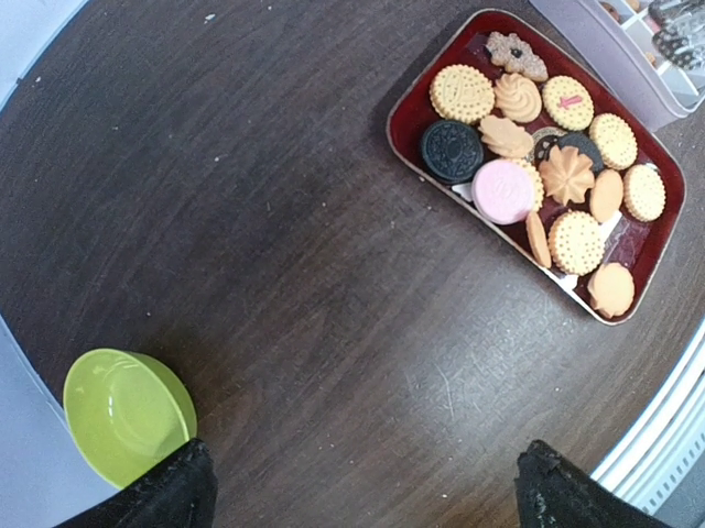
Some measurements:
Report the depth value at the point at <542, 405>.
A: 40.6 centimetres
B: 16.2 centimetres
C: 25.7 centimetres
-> C: 25.7 centimetres
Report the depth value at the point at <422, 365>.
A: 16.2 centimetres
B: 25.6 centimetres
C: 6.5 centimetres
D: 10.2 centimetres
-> B: 25.6 centimetres
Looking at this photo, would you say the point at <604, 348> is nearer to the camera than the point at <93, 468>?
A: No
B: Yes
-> A: No
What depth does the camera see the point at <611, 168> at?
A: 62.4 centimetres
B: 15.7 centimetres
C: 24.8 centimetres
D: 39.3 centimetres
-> C: 24.8 centimetres
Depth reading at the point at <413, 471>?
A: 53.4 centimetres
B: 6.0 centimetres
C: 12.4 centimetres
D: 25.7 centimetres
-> D: 25.7 centimetres
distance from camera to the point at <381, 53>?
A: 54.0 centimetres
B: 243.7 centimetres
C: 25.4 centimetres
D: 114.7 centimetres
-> C: 25.4 centimetres
